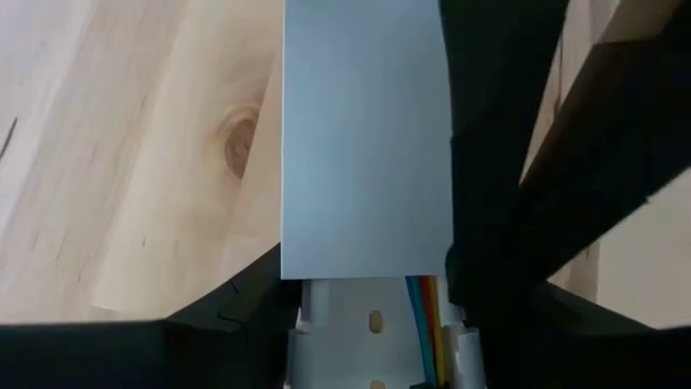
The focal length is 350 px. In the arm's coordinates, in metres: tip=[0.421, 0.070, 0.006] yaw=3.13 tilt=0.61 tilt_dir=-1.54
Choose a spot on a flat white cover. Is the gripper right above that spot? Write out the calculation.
Flat white cover: at (367, 142)
Going straight down, the gripper lands at: (380, 258)
Gap right in the picture ≈ -0.005 m
Gap up in the picture ≈ 0.024 m
Picture right, in the arm's axes = (cos(yaw), sin(yaw)) = (cos(3.13), sin(3.13)) = (-1.000, 0.012)
Picture up, in the arm's axes = (-sin(yaw), cos(yaw)) = (-0.012, -1.000)
Move = gap right × picture right + gap up × picture up = -0.005 × (-1.000, 0.012) + 0.024 × (-0.012, -1.000) = (0.005, -0.024) m
New position = tip + move = (0.421, 0.070) + (0.005, -0.024) = (0.426, 0.046) m
Length of the move = √(0.005² + (-0.024)²) = 0.025 m
Lined up (within 0.02 m)? 0.025 ≥ 0.02, so no
